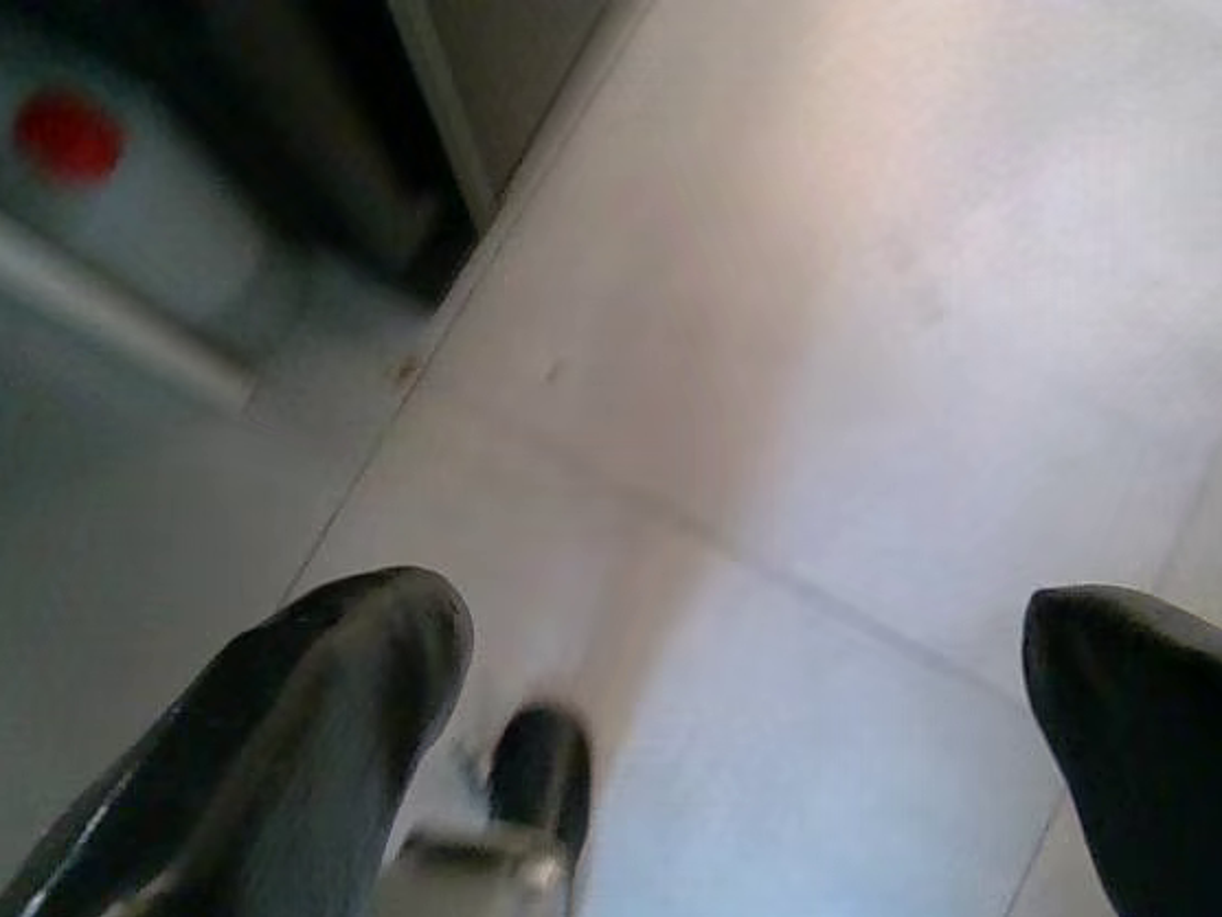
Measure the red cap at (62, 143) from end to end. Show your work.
Actual size ≈ 4.4 cm
Edges: (40, 170), (97, 104)
Apparent size = √((97 - 40)² + (170 - 104)²) = 87 px
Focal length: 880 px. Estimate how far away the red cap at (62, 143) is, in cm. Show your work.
Distance from the camera = focal length × actual size / apparent size = 880 × 4.4 / 87 = 44.5 cm
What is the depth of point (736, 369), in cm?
65.9
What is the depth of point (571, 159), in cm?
67.8
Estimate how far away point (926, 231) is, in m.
0.674
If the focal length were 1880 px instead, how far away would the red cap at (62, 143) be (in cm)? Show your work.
Distance from the camera = focal length × actual size / apparent size = 1880 × 4.4 / 87 = 95.1 cm
